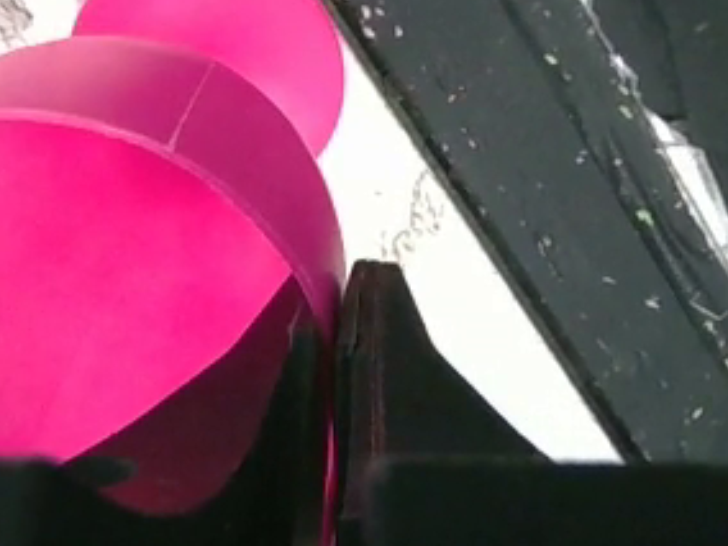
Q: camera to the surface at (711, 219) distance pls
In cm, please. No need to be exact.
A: 33 cm
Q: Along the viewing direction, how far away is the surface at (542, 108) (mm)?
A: 310 mm
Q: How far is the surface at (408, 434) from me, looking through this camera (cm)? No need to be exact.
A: 9 cm
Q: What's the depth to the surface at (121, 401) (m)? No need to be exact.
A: 0.18 m
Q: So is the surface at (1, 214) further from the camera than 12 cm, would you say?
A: Yes
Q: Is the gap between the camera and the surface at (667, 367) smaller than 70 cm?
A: Yes
